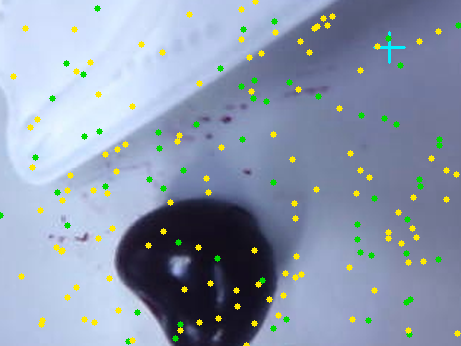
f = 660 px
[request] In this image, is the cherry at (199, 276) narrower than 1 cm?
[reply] Nope
